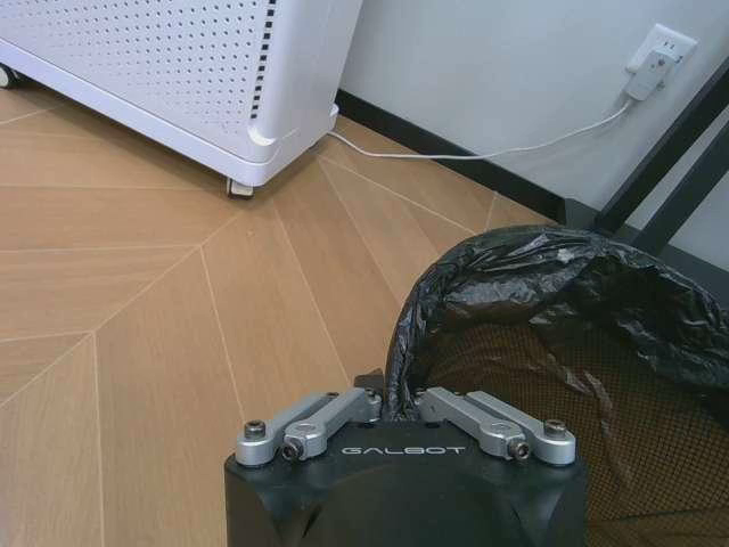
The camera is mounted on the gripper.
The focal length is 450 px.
larger camera distance the spot at pixel (381, 33) or the spot at pixel (76, 345) = the spot at pixel (381, 33)
distant one of the spot at pixel (271, 264), the spot at pixel (401, 139) = the spot at pixel (401, 139)
the spot at pixel (669, 120) vs the spot at pixel (43, 403) nearer = the spot at pixel (43, 403)
distance camera to the spot at pixel (398, 88) = 1050 mm
